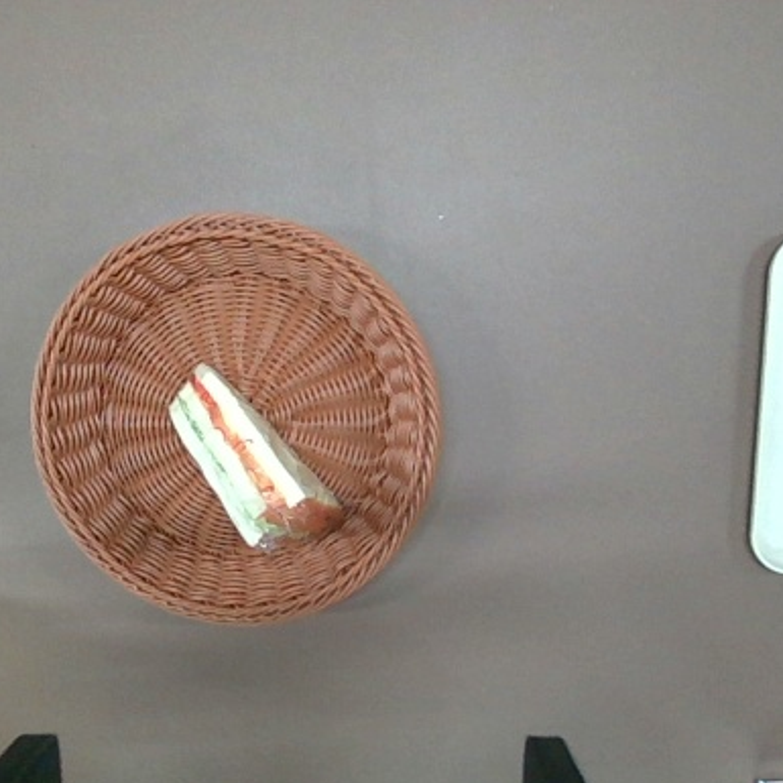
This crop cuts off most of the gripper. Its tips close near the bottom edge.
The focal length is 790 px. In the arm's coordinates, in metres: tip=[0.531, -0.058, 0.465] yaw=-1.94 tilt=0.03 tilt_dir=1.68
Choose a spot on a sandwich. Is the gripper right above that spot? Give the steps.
Sandwich: at (251, 462)
Going straight down, the gripper lands at: (354, 459)
Offset right in the image ≈ -0.066 m
Offset up in the image ≈ 0.009 m
Image right, in the arm's axes = (cos(yaw), sin(yaw)) = (cos(-1.94), sin(-1.94)) = (-0.361, -0.933)
Image up, in the arm's axes = (-sin(yaw), cos(yaw)) = (0.933, -0.361)
Move = offset right × image right + offset up × image up = -0.066 × (-0.361, -0.933) + 0.009 × (0.933, -0.361) = (0.032, 0.058) m
Target = tip + move = (0.531, -0.058) + (0.032, 0.058) = (0.563, 0.000) m
Length of the move = √(0.032² + 0.058²) = 0.066 m
Lined up (within 0.02 m)? 0.066 ≥ 0.02, so no
